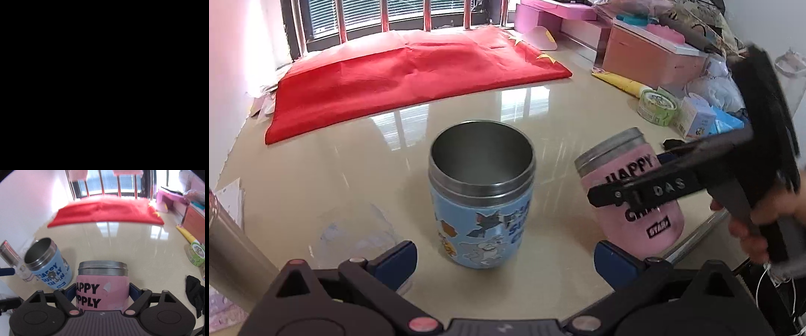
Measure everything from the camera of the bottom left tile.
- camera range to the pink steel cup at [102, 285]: 9.7 cm
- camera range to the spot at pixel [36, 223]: 50.9 cm
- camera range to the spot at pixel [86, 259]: 27.8 cm
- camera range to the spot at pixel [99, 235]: 34.8 cm
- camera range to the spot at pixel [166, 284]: 19.1 cm
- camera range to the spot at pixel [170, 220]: 36.9 cm
